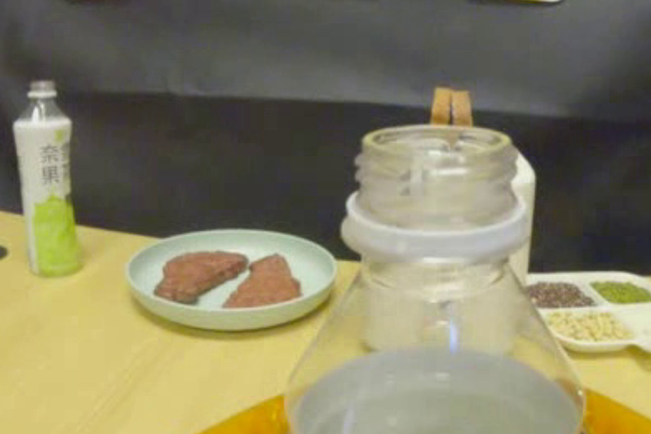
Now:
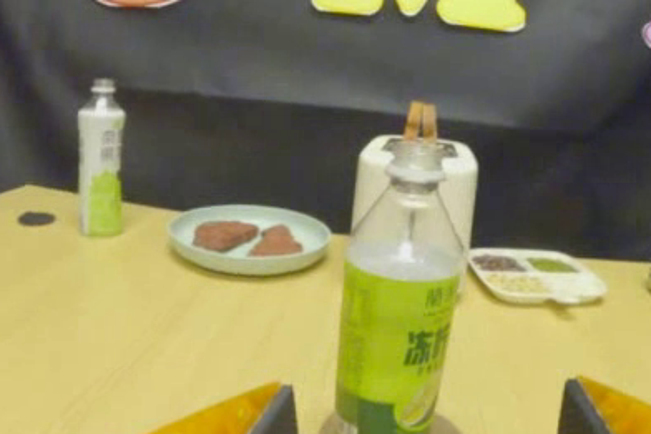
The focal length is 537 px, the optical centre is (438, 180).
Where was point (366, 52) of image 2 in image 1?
[374, 33]
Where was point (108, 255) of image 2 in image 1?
[63, 300]
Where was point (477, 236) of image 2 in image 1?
[533, 257]
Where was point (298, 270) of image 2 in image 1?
[288, 321]
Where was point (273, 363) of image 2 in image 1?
out of view
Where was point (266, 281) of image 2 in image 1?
[247, 338]
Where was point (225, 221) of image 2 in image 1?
[205, 252]
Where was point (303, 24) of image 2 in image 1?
[297, 3]
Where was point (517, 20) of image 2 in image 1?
out of view
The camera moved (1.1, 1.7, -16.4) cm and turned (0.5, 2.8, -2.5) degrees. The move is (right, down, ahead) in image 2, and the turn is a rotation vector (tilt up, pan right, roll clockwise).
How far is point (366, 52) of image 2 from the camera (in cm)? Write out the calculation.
In image 1: (374, 33)
Lens distortion: too large to triangulate
Depth ≈ 81.8 cm
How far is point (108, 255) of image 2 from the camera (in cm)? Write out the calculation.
In image 1: (63, 300)
Lens distortion: too large to triangulate
Depth ≈ 54.0 cm
